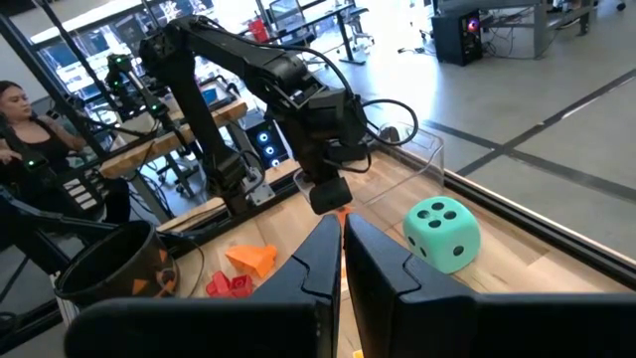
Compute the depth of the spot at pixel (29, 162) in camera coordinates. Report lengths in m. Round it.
1.5 metres.
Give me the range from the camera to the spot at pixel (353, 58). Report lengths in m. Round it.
5.1 metres.
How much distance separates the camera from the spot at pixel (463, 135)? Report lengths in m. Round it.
2.3 metres.
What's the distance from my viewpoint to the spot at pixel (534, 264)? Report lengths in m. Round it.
0.4 metres.
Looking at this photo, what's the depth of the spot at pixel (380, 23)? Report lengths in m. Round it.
5.1 metres.
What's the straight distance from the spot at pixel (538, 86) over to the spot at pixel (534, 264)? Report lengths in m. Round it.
2.7 metres.
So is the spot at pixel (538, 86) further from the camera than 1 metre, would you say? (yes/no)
Yes.
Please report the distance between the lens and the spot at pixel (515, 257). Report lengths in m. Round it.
0.5 metres.
